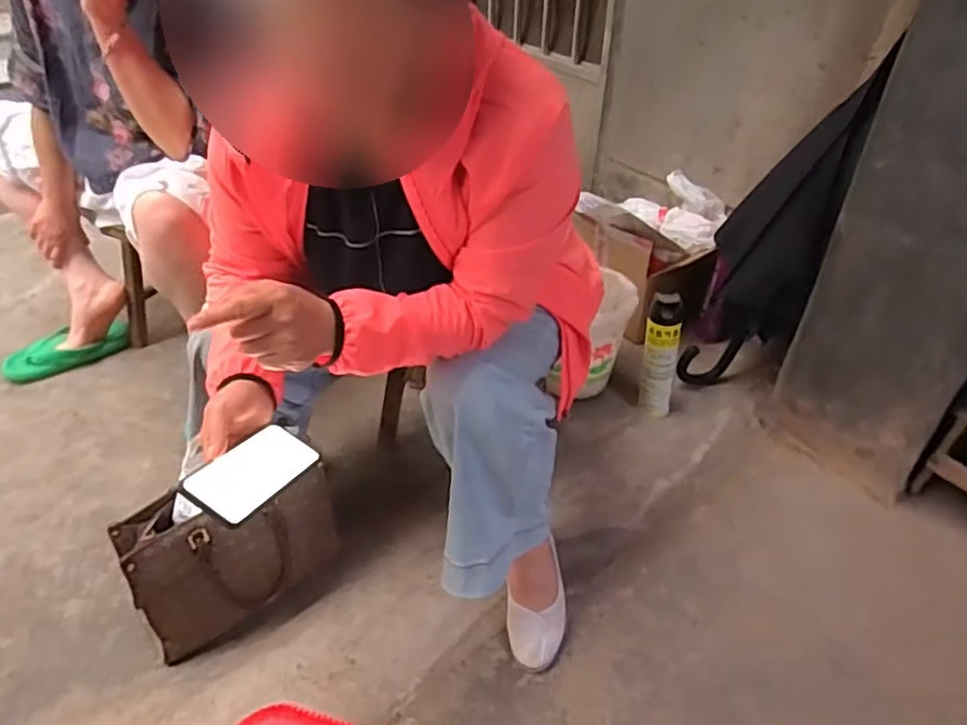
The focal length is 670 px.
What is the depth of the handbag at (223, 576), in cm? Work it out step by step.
Opposite edges: (133, 599), (330, 494)
Actual size across the view ≈ 34.1 cm
Size in the image = √((330 - 133)² + (599 - 494)²) = 223 px
Distance from the camera = focal length × actual size / size in the image = 670 × 34.1 / 223 = 102.5 cm
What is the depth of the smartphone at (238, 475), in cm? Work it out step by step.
Opposite edges: (175, 523), (293, 434)
Actual size across the view ≈ 16.2 cm
Size in the image = √((293 - 175)² + (523 - 434)²) = 148 px
Distance from the camera = focal length × actual size / size in the image = 670 × 16.2 / 148 = 73.3 cm
